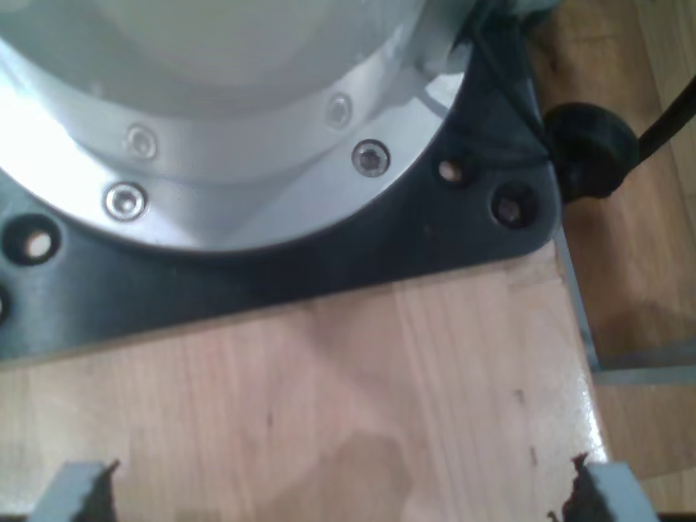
### Is it point (636, 145) or point (275, 217) that's closer to the camera?
Point (275, 217).

### Report the depth value at the black base plate near (337, 251).
About 0.167 m.

### In this image, is point (632, 282) over 2 m away from the camera?
No.

### Depth ordering question: point (593, 507) in front of point (116, 495) relative to the camera?
Yes.

### Kindly provide the distance between point (139, 383) and the black base plate near (337, 251).
About 0.054 m.

### distance from camera to point (139, 383)?
About 0.177 m.

### From the camera, how far is point (552, 292)?
About 0.188 m.

